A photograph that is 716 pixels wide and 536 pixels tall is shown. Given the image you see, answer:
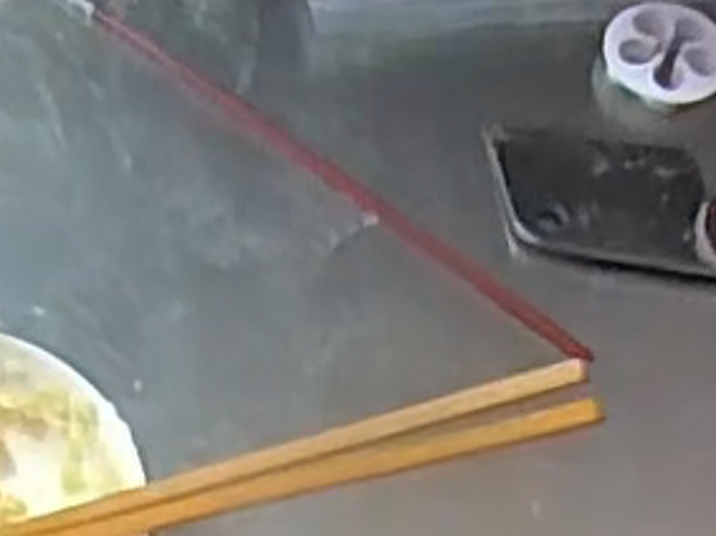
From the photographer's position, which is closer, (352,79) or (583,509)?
(583,509)

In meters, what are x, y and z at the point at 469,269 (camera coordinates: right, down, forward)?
(0.041, 0.001, 0.569)

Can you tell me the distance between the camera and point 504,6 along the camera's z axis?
62.9 cm

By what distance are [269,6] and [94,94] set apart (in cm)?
8.3

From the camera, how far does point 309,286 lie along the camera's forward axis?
0.56 metres

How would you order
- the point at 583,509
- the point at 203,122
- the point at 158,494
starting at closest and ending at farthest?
1. the point at 158,494
2. the point at 583,509
3. the point at 203,122

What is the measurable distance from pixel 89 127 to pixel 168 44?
2.01 inches

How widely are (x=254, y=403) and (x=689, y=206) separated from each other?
182mm

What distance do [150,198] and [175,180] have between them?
12 millimetres

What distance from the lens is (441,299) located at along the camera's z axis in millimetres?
561

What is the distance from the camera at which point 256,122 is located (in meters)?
0.59

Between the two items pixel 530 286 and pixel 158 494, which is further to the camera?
pixel 530 286

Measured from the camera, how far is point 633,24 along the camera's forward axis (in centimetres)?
62.6

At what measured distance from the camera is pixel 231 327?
1.798 feet

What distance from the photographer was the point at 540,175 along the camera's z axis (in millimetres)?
584

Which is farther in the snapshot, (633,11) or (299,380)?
(633,11)

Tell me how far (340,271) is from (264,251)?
29 millimetres

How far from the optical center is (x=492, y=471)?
20.62 inches

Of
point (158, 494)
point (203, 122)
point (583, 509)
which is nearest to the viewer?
point (158, 494)

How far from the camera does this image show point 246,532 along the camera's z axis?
0.50 m

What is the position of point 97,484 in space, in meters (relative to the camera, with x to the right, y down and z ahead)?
(-0.081, 0.067, 0.471)

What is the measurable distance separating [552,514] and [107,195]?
0.20 m

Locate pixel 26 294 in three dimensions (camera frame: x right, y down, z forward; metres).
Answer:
(-0.119, 0.009, 0.544)
